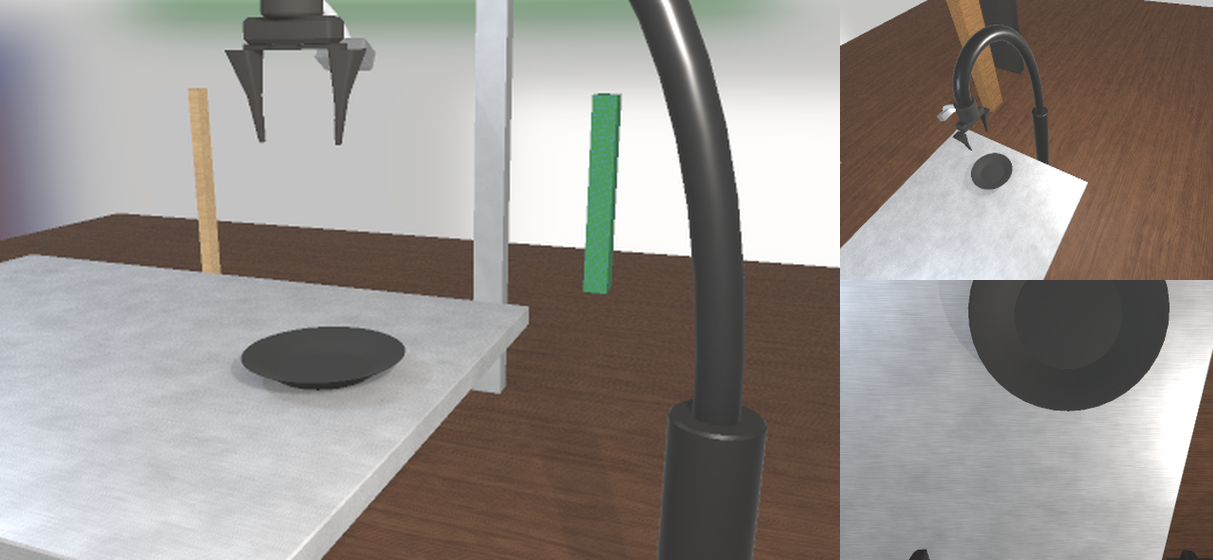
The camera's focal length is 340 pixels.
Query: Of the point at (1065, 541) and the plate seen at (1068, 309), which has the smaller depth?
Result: the plate seen at (1068, 309)
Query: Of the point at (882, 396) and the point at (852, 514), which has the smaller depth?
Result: the point at (882, 396)
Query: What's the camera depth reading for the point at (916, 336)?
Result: 36.6 cm
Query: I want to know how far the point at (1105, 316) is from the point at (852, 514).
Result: 43.9 cm
